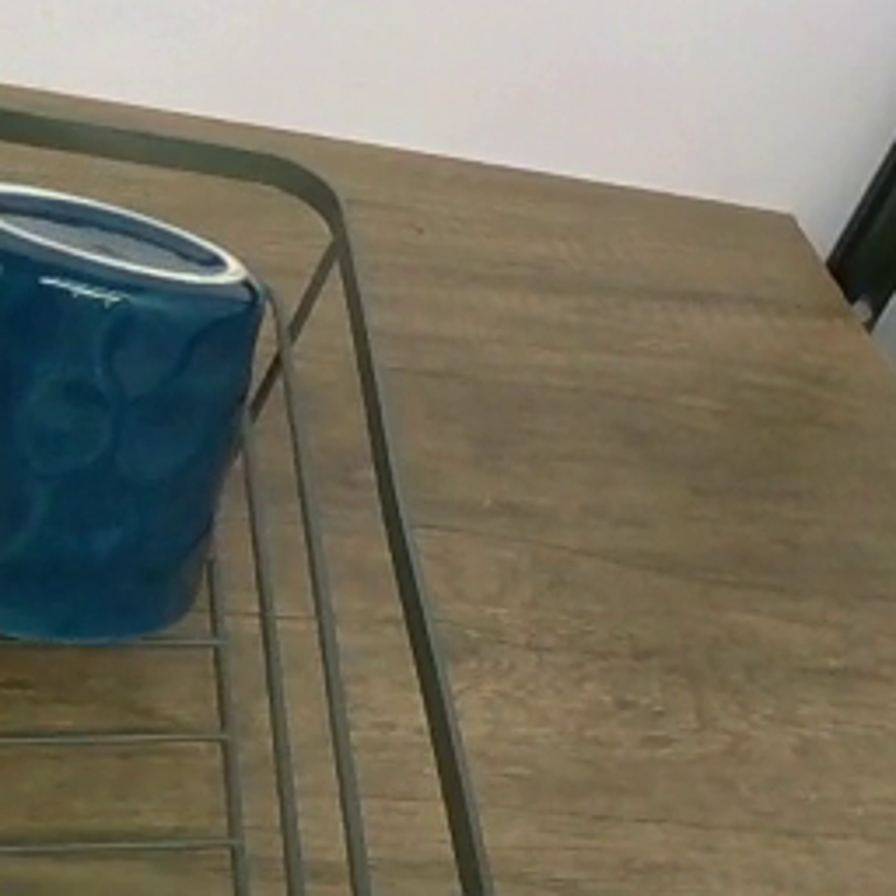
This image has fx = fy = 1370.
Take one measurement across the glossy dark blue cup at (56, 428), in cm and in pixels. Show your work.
Physical span ≈ 10.3 cm
Edge pixels: (25, 638), (90, 206)
Apparent span = sqrt((90 - 25)^2 + (638 - 206)^2) = 437 px
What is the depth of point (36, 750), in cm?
34.8
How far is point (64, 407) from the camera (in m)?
0.292
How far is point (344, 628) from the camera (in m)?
0.410
